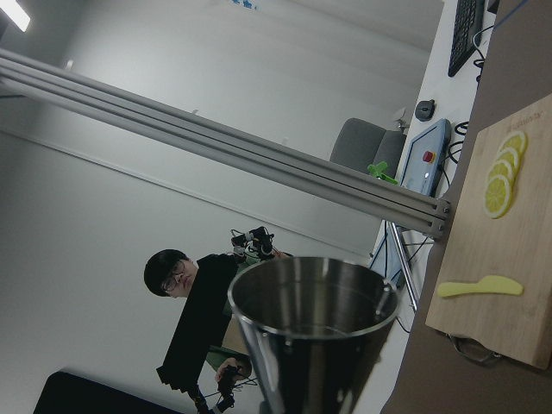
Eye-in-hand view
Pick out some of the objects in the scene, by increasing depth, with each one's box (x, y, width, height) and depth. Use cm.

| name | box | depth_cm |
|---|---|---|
| wooden cutting board | [426, 95, 126, 273] | 46.5 |
| yellow knife | [437, 275, 87, 23] | 48.5 |
| lemon slice | [484, 174, 27, 45] | 52.5 |
| lemon slice | [496, 147, 23, 28] | 53.4 |
| lemon slice | [499, 130, 28, 26] | 53.4 |
| lemon slice | [487, 159, 27, 23] | 53.7 |
| aluminum profile beam | [0, 49, 448, 189] | 67.8 |
| black keyboard | [448, 0, 37, 77] | 118.7 |
| black computer mouse | [415, 99, 21, 23] | 128.6 |
| gray office chair | [329, 118, 76, 59] | 233.5 |

